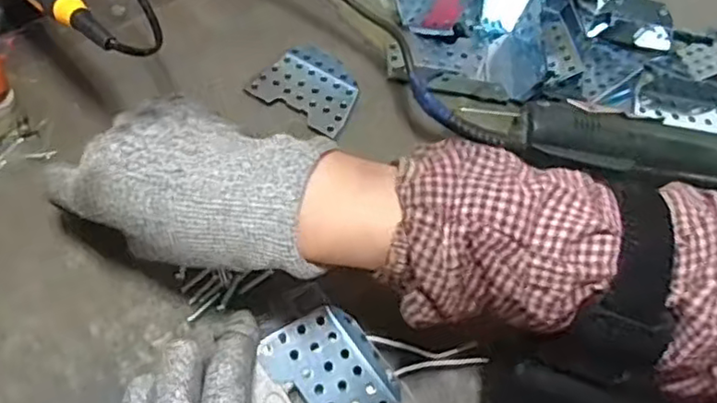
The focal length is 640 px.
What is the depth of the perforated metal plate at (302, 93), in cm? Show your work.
Opposite edges: (259, 72), (347, 122)
Physical size ≈ 6.9 cm
Apparent size = √((347 - 259)² + (122 - 72)²) = 101 px
Distance = focal length · physical size / apparent size = 640 · 6.9 / 101 = 43.7 cm
